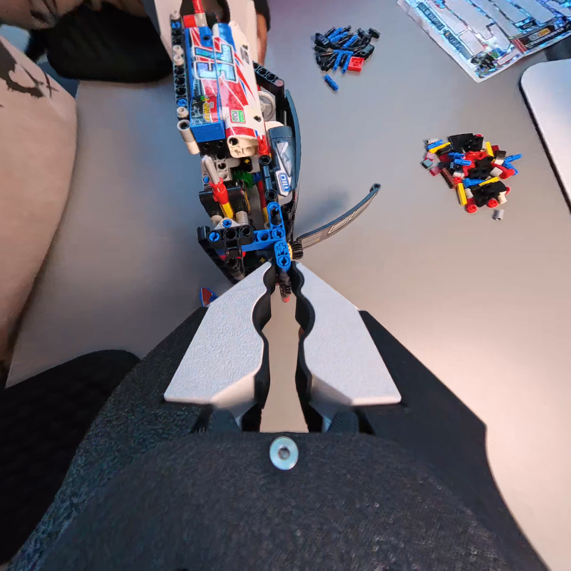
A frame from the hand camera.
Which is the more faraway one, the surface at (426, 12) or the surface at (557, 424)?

the surface at (426, 12)

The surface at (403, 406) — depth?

6.2 centimetres

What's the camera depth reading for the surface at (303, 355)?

7.6 centimetres

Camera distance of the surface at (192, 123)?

13.4 centimetres

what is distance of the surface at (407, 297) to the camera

22.2 centimetres

